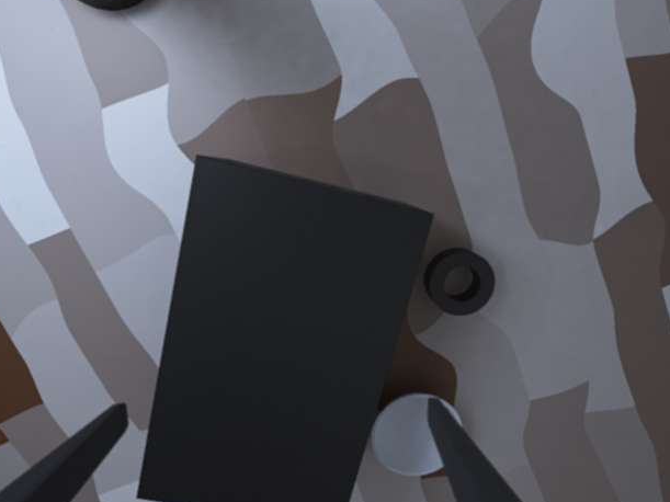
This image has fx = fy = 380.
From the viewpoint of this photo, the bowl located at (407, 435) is 37.1 cm away.
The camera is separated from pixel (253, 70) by 30.1 cm.
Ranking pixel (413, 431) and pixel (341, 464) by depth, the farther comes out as pixel (413, 431).
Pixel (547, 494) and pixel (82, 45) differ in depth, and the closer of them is pixel (82, 45).
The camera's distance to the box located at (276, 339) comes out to 25.7 cm.
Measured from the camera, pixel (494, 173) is 32.6 cm away.
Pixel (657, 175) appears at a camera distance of 33.2 cm.
